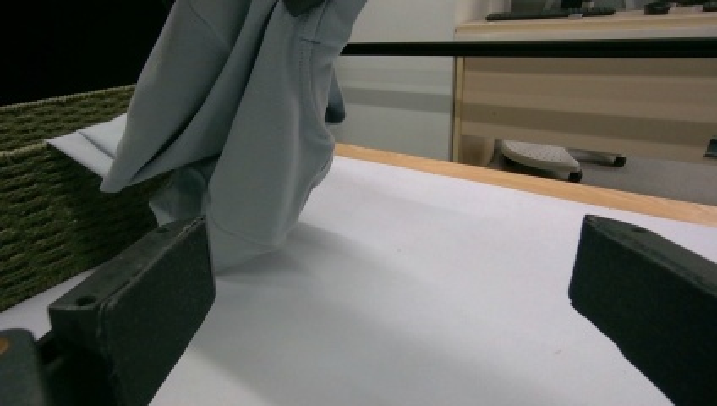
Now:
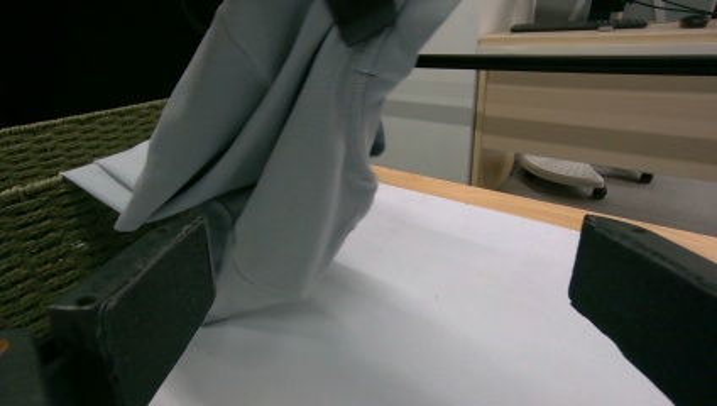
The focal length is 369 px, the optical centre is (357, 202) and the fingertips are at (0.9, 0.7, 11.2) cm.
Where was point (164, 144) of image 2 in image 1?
[141, 108]
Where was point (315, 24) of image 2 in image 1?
out of view
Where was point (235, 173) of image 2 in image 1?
[205, 135]
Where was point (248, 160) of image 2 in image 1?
[215, 122]
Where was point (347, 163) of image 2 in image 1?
[303, 121]
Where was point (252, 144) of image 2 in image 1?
[218, 107]
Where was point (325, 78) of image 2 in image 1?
[276, 45]
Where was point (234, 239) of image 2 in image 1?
[209, 198]
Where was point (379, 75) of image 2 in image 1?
[323, 42]
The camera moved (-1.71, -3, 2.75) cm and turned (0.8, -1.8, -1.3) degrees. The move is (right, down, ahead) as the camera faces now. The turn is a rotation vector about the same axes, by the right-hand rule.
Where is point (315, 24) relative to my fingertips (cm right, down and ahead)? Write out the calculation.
In image 1: out of view, so can't triangulate
Depth ≈ 16.5 cm
Right of the camera = (x - centre x) · depth / focal length = (315 - 357) · 16.5 / 369 = -1.9 cm
Down from the camera = (y - centre y) · depth / focal length = (24 - 202) · 16.5 / 369 = -8.0 cm
Offset = (right, down, depth) - fingertips = (-1.9, -8.0, 16.5) - (0.9, 0.7, 11.2) = (-2.8, -8.7, 5.3) cm
Would closing now pinch that exact spot? no
